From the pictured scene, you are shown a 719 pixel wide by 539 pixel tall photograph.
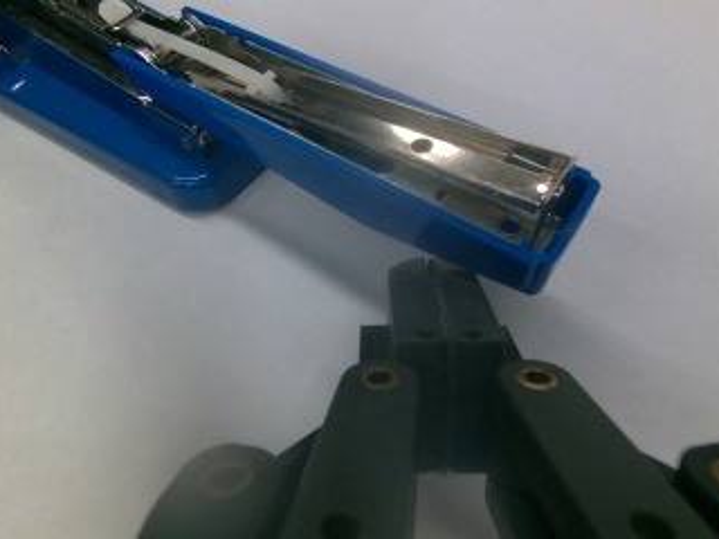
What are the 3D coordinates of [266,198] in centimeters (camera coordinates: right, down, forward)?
(-2.5, -1.9, 13.5)

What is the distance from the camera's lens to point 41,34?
14.0cm

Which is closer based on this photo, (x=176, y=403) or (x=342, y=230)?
(x=176, y=403)

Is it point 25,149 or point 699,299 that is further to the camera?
point 25,149

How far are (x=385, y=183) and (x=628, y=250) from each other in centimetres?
7.1

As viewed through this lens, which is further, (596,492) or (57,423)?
(57,423)

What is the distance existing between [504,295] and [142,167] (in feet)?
0.324

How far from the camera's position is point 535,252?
0.083m

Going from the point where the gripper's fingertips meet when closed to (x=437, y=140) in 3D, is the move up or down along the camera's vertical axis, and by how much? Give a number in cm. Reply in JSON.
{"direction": "up", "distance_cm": 3.1}

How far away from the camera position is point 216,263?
125 mm

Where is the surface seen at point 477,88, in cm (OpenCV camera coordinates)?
(3.8, -5.8, 15.5)

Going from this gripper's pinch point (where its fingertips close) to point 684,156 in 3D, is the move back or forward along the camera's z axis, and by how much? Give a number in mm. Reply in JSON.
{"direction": "forward", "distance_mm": 25}

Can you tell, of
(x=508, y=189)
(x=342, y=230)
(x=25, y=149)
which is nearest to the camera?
(x=508, y=189)

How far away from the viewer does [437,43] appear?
16.9cm

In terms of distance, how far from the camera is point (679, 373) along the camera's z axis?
0.104 meters

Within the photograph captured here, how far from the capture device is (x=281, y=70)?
0.112 metres

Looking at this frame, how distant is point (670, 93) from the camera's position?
15.1 centimetres

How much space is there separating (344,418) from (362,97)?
0.226 ft

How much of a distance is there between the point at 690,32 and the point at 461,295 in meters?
0.156

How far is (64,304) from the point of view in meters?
0.120

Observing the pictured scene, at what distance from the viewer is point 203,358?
4.39 inches

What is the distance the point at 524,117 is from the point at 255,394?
112mm

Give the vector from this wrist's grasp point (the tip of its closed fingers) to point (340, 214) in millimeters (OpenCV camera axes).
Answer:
(-19, -21, 19)

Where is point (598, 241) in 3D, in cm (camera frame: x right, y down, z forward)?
(6.2, -0.7, 12.3)

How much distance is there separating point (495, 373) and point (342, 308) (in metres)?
0.051

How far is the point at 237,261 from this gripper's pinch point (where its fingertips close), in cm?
4.8

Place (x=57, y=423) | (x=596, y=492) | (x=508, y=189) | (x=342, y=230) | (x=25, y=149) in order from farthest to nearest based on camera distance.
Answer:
(x=25, y=149)
(x=342, y=230)
(x=57, y=423)
(x=508, y=189)
(x=596, y=492)
